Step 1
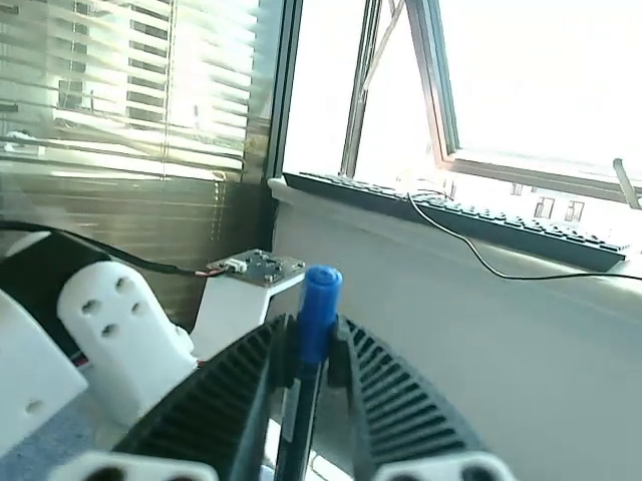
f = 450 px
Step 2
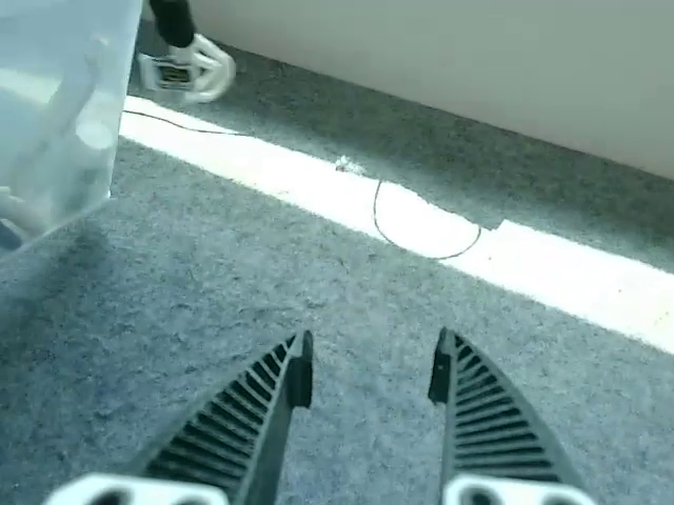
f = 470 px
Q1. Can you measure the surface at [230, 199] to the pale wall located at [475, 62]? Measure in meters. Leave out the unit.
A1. 0.269

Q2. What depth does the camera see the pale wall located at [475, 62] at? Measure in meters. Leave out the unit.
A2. 0.460

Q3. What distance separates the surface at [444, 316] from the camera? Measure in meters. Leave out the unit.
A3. 0.354

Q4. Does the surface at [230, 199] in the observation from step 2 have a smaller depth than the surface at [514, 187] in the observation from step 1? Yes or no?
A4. yes

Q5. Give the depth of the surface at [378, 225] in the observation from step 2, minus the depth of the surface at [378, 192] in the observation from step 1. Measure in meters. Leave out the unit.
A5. -0.173

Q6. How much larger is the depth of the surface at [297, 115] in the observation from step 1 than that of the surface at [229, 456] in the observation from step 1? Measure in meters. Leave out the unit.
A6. 0.717

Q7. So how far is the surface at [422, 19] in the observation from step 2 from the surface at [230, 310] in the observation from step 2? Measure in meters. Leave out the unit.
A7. 0.321

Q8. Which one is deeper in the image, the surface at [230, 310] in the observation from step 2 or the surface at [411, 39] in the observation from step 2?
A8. surface at [411, 39] in the observation from step 2

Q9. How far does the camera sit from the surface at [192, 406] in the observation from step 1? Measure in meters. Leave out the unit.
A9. 0.091

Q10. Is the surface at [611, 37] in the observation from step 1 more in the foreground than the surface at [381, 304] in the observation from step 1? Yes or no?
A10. no

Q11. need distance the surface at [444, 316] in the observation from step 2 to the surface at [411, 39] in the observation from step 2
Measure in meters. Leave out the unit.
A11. 0.280

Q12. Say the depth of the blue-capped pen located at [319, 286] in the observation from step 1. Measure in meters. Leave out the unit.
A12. 0.121

